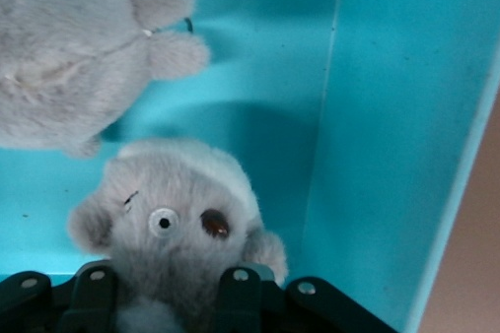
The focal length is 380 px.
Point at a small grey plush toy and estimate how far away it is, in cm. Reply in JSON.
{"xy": [172, 214], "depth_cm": 12.0}
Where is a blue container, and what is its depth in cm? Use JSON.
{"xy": [358, 15], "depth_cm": 17.3}
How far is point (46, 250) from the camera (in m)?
0.242
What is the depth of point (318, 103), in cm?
20.9
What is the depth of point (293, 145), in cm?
21.9
